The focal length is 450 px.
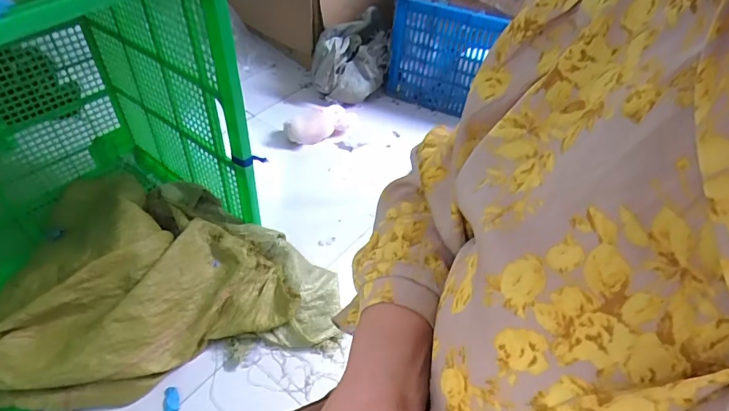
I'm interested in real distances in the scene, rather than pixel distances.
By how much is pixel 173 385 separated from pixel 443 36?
1.255 metres

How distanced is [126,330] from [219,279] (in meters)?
0.220

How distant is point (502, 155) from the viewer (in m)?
0.255

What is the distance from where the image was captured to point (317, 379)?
0.913m

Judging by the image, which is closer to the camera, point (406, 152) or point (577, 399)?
point (577, 399)

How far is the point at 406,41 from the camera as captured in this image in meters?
1.580

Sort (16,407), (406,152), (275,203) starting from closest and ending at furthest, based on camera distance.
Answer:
(16,407), (275,203), (406,152)

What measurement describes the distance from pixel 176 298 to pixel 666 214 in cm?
90.4

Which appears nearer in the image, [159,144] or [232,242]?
[232,242]

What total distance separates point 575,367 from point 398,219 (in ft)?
0.611

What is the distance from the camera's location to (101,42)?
3.554ft

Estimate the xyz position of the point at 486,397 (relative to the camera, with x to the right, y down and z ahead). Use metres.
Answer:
(0.056, 0.089, 0.209)

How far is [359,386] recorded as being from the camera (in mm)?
232

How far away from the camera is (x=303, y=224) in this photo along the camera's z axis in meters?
1.388

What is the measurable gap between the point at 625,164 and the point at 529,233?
1.96 inches

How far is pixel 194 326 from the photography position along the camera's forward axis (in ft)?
3.039

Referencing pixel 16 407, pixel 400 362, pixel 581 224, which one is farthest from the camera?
pixel 16 407

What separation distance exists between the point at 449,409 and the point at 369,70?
56.80 inches

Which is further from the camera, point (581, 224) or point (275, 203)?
point (275, 203)

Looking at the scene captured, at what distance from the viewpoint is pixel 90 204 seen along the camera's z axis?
1.072 m

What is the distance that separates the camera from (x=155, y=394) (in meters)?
0.862

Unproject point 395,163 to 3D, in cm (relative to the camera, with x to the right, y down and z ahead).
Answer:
(10.0, -13.9, 151.2)

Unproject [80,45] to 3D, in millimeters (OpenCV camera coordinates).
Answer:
(-691, -387, 1081)
